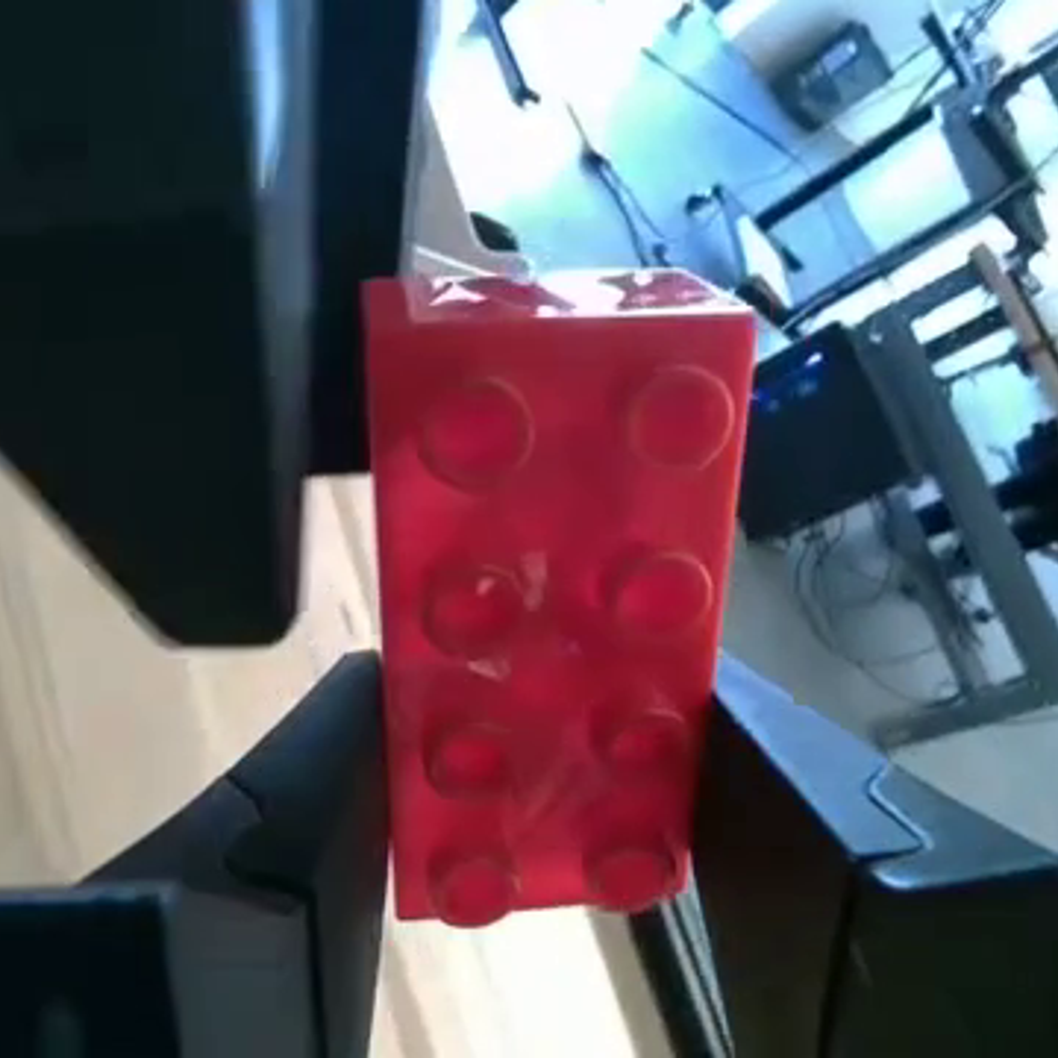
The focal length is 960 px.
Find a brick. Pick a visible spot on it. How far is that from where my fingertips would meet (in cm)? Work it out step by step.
Where the fingertips would meet: pixel (527, 697), depth: about 10.9 cm
Brick: pixel (556, 589), depth: about 8.6 cm
Ahead = object depth - fingertip depth = 8.6 - 10.9 = -2.3 cm
Right of the fingertips: about 0.0 cm
Down from the fingertips: about -1.4 cm
Distance = sqrt(ahead^2 + right^2 + down^2) = sqrt((-2.3)^2 + 0.0^2 + (-1.4)^2) = 2.7 cm
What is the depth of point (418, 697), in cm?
9.0
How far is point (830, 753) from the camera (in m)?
0.078
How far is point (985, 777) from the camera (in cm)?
306.6
